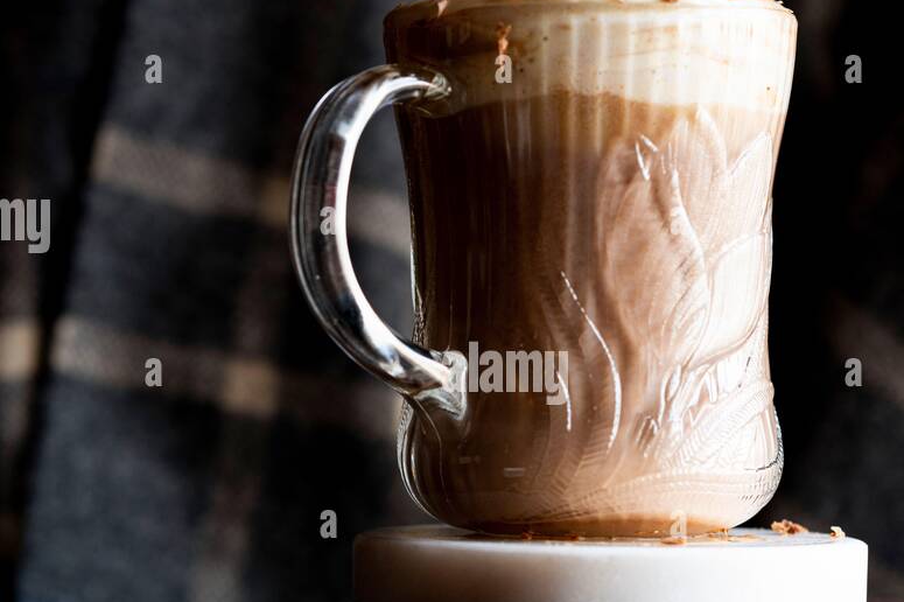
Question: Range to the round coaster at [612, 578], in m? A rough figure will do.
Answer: About 0.51 meters.

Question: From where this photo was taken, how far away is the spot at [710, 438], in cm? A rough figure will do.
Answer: About 55 centimeters.

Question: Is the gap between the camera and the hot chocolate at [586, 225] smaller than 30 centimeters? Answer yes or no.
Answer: No.

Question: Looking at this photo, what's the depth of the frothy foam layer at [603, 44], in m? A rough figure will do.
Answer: About 0.53 meters.

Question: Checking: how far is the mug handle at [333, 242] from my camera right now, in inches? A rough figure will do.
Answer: About 21 inches.

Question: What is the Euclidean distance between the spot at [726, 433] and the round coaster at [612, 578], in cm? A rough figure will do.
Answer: About 5 centimeters.

